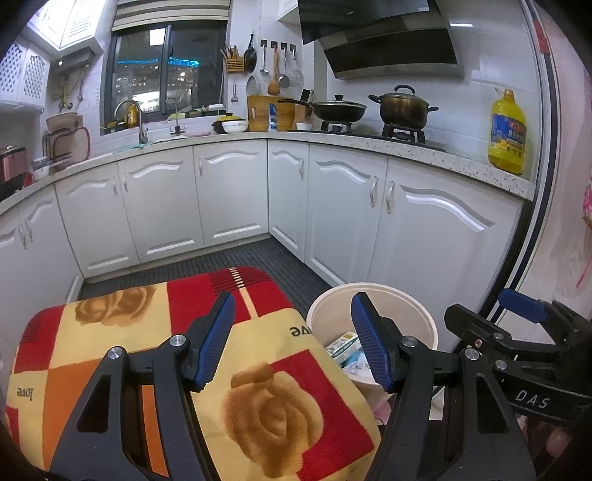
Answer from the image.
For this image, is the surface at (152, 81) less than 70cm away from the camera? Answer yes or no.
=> no
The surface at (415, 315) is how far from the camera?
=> ~43.2cm
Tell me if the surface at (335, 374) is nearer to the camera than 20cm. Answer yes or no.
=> no
